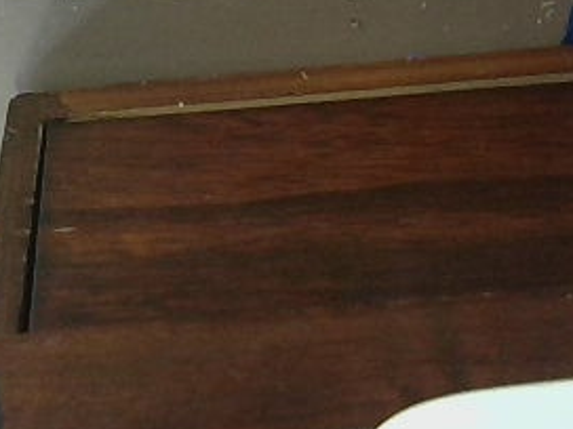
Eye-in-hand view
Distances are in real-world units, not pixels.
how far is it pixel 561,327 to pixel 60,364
Pixel 561,327 and pixel 60,364 are 12.7 cm apart.

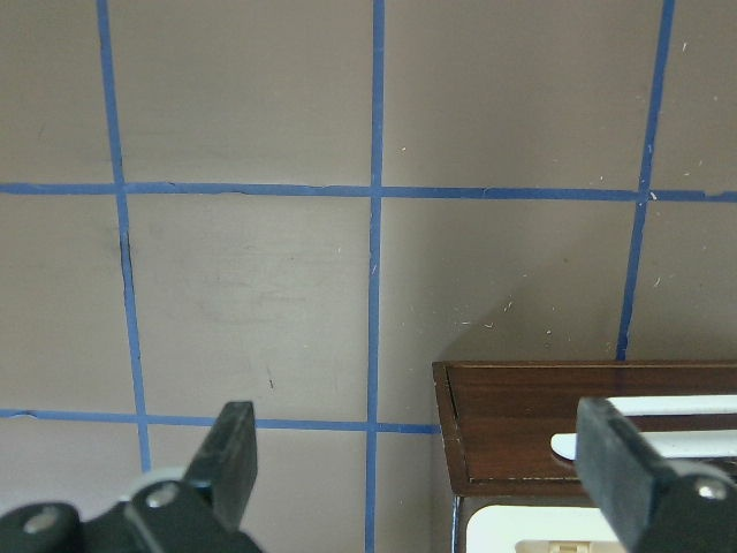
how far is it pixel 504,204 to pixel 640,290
Pixel 504,204 and pixel 640,290 are 15.2 cm apart.

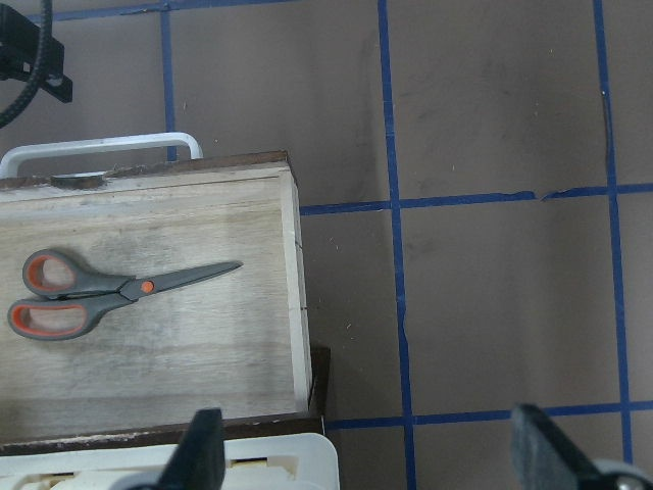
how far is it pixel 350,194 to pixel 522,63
Pixel 350,194 and pixel 522,63 are 23.9 cm apart.

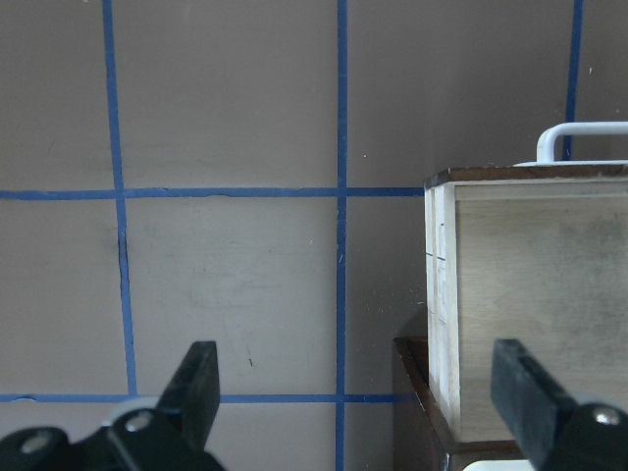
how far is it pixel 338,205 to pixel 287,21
Pixel 338,205 and pixel 287,21 are 19.5 cm apart.

